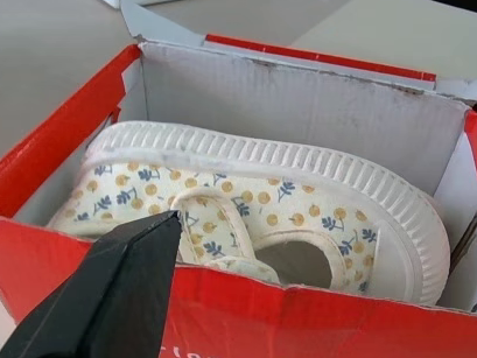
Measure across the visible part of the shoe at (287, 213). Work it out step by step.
Physical size ≈ 16.6 cm
Endpoints: (77, 179), (447, 240)
Apparent size = √((447 − 77)² + (240 − 179)²) = 375 px
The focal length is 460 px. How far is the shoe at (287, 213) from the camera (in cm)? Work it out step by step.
Depth = focal length × physical size / apparent size = 460 × 16.6 / 375 = 20.4 cm
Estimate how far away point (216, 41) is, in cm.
26.8
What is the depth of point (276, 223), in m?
0.189
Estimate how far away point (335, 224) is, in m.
0.188
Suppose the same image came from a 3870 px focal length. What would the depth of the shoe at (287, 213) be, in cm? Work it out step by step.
Depth = focal length × physical size / apparent size = 3870 × 16.6 / 375 = 171.3 cm
